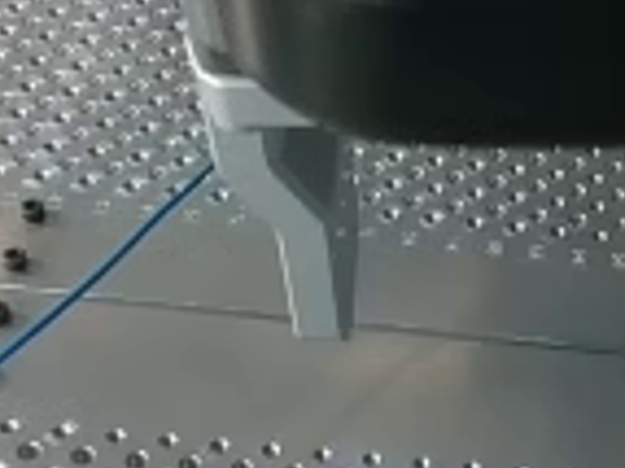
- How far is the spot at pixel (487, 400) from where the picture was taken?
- 54.9 cm
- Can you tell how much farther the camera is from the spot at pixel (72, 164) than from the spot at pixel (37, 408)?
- 9.7 cm
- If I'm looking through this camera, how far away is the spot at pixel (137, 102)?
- 66.8 cm
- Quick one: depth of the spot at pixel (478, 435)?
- 53.6 cm
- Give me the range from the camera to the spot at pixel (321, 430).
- 53.4 cm
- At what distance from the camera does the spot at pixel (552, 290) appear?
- 59.4 cm
